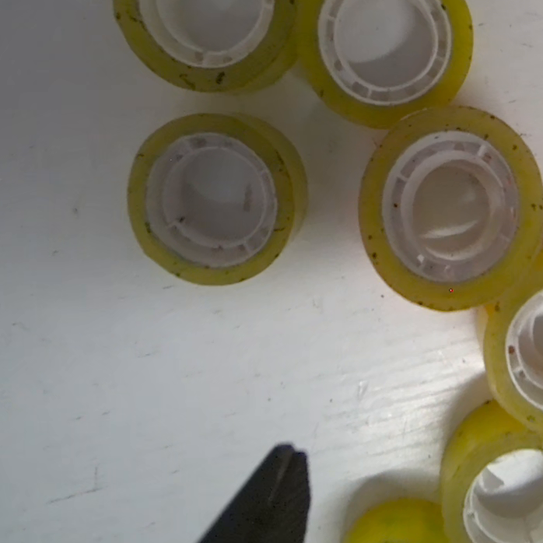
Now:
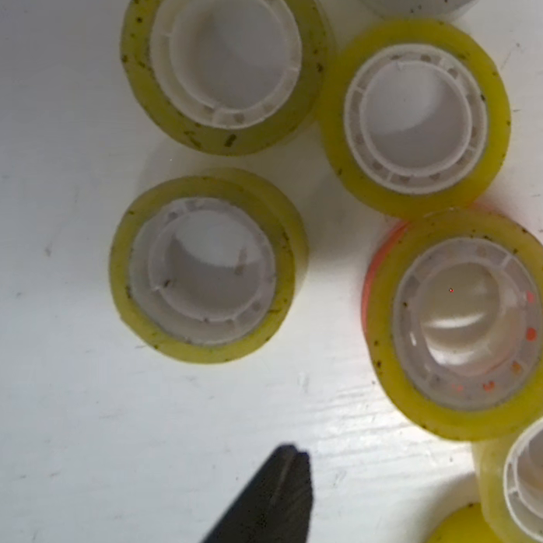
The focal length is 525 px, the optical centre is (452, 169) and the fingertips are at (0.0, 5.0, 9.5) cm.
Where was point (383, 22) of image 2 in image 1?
out of view
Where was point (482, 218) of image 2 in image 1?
[454, 112]
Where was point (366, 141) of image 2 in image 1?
[343, 66]
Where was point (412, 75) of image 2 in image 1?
[381, 1]
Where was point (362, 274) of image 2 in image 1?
[357, 191]
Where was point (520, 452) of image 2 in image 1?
[519, 333]
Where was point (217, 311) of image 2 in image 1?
[229, 238]
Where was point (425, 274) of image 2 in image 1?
[410, 173]
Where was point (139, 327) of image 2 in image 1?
[161, 258]
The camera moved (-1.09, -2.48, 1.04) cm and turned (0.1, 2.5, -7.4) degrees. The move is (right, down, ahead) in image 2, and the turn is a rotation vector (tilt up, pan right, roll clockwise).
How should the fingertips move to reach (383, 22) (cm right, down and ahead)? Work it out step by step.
Same point in image 1: out of view, so can't triangulate
Depth ≈ 13.2 cm
Right of the camera ≈ -1.8 cm
Down from the camera ≈ -3.5 cm
From the fingertips = (right, down, depth) - fingertips = (-1.8, -3.5, 13.2) - (0.0, 5.0, 9.5) = (-1.8, -8.5, 3.7) cm
Would closing now pinch that exact spot? no
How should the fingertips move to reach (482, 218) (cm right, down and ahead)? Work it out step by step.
Same point in image 1: (454, 112)
Lens distortion: small
With the camera's turn undone = (454, 112) rotated by (-0.1, -2.5, 7.4) degrees = (438, 112)
Shift in y = 112 - 218 = -106 px
Pixels from centre = 112 - 169 = -57 px
Depth = (focal length · move down - pixels from centre · move ahead) / shift = (525 · (-2.48) - (-57) · 1.04) / (-106) = (-1302 - (-59.28)) / (-106) = -1242.72 / (-106) = 11.7 cm
Right of the camera = (x - centre x) · depth / focal length = (482 - 452) · 11.7 / 525 = 0.7 cm
Down from the camera = (y - centre y) · depth / focal length = (218 - 169) · 11.7 / 525 = 1.1 cm
From the fingertips = (right, down, depth) - fingertips = (0.7, 1.1, 11.7) - (0.0, 5.0, 9.5) = (0.7, -3.9, 2.2) cm
Would closing now pinch that exact spot? no
